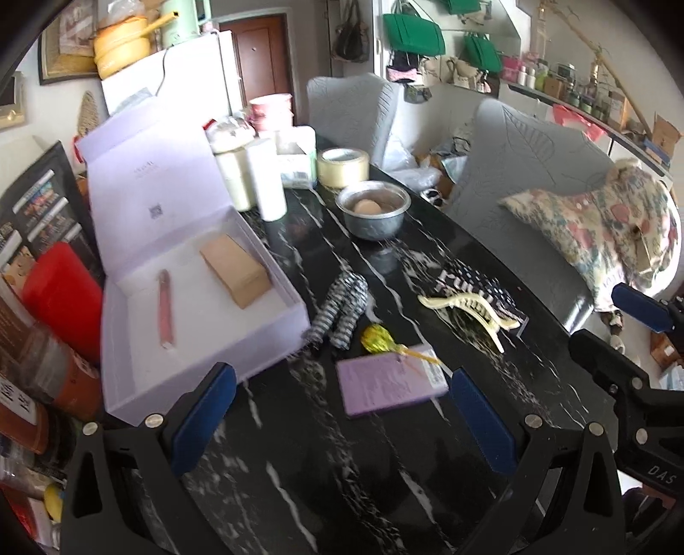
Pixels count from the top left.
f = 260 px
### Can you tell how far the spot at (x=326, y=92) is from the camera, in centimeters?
67.0 centimeters

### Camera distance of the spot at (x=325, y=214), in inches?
16.0 inches

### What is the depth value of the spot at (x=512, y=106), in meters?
1.008 meters

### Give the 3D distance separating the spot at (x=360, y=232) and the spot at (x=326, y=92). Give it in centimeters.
65.1 centimeters

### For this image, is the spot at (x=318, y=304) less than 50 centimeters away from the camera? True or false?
True

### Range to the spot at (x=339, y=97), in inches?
25.3 inches

